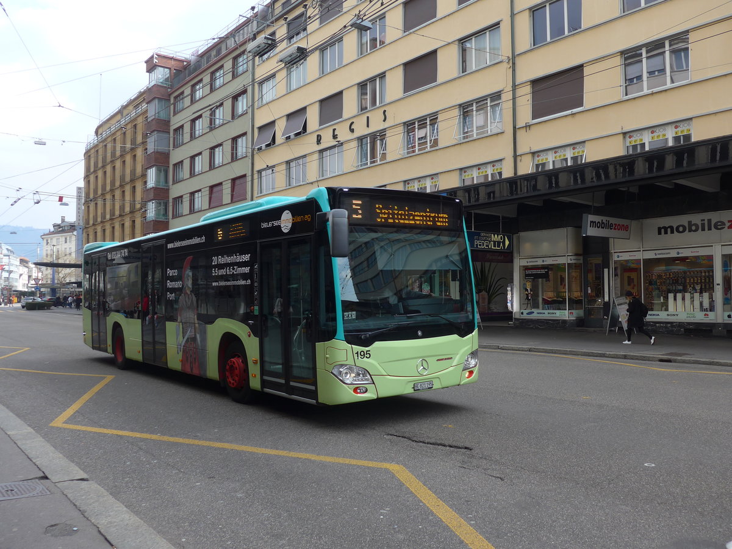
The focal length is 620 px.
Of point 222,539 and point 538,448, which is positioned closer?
point 222,539

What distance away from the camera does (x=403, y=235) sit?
290 inches

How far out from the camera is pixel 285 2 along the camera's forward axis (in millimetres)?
35875

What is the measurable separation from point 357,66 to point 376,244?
25845mm

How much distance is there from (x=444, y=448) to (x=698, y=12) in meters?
17.5

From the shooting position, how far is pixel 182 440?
21.9ft

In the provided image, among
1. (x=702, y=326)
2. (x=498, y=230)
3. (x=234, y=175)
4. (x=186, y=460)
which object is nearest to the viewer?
(x=186, y=460)

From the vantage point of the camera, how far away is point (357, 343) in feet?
22.2

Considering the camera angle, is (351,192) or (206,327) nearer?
(351,192)

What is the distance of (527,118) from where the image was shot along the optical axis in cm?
2280

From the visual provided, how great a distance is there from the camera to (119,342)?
13.0m

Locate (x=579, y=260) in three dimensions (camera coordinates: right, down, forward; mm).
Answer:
(7546, -486, 21984)

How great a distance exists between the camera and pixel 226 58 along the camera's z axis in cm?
4253

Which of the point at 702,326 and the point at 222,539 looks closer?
the point at 222,539

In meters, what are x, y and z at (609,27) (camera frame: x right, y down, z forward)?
(7.94, -8.06, 20.25)

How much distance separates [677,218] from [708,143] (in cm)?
421

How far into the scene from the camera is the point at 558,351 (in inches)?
623

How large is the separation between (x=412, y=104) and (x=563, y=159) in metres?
8.49

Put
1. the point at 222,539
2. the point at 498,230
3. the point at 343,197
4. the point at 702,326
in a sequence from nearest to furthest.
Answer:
the point at 222,539 < the point at 343,197 < the point at 702,326 < the point at 498,230

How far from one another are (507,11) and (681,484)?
22.3 meters

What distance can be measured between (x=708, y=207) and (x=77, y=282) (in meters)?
68.3

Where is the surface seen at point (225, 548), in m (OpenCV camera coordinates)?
(-0.87, 1.70, 3.85)

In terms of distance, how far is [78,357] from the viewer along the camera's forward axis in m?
15.6
